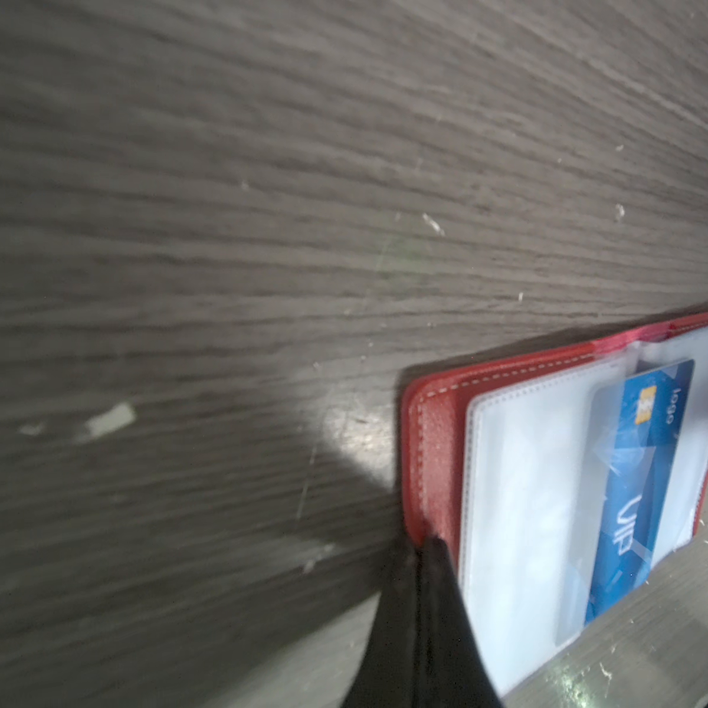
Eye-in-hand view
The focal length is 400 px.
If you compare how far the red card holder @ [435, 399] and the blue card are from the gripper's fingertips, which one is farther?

the blue card

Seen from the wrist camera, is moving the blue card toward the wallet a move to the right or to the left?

left

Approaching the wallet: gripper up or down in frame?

up

